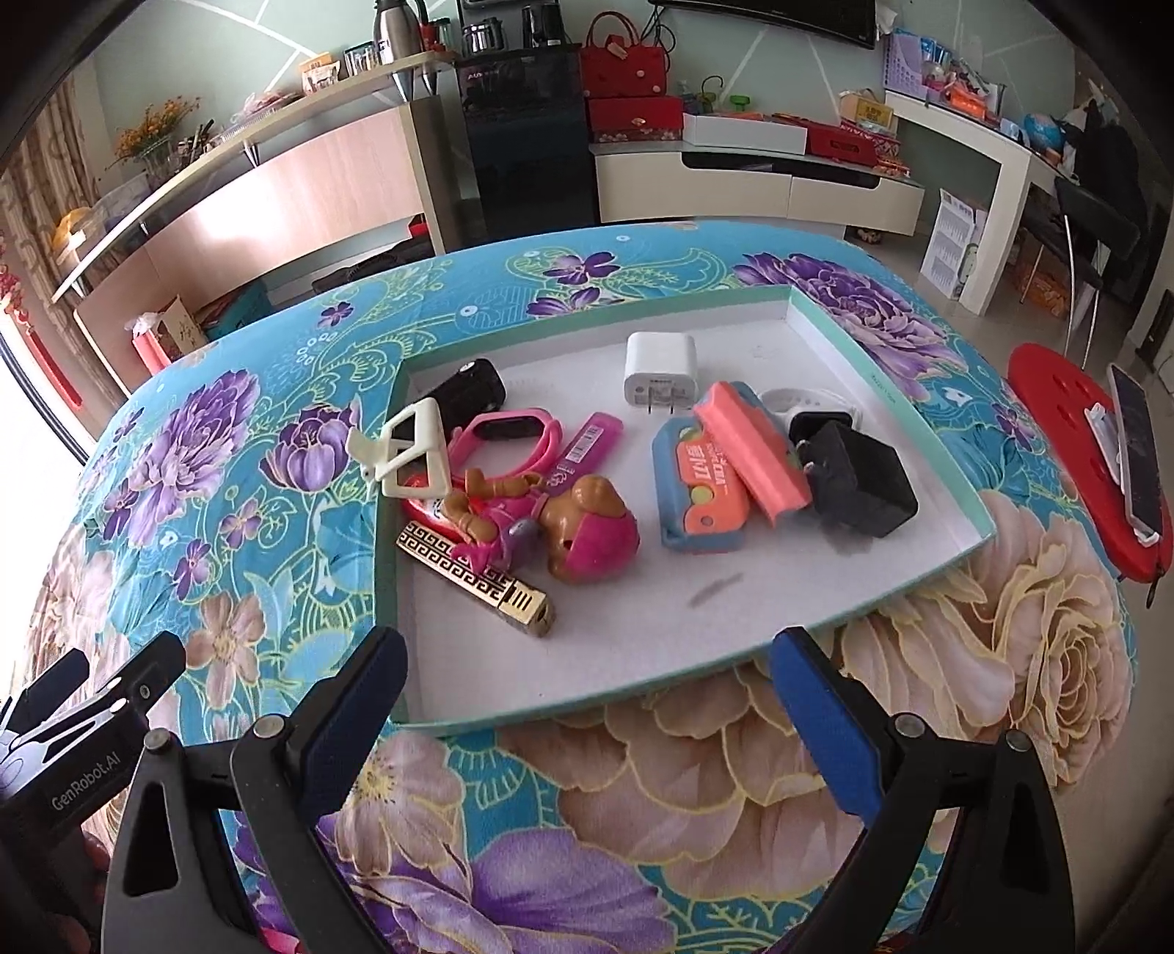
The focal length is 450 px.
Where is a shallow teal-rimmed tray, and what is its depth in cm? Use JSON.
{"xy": [903, 400], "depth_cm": 21.0}
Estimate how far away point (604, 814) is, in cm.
14.2
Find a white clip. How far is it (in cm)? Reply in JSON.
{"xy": [411, 448], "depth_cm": 19.2}
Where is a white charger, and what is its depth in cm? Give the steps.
Position in the image: (656, 365)
Opposite edges: (624, 370), (697, 372)
Span in pixels = sqrt((697 - 624)^2 + (372 - 370)^2) = 73 px
Physical span: about 4.1 cm
Depth = focal length * physical span / span in pixels = 450 * 4.1 / 73 = 25.3 cm
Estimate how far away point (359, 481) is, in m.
0.254
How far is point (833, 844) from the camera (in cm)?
12.0
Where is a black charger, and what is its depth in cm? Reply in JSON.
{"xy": [863, 480], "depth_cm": 16.3}
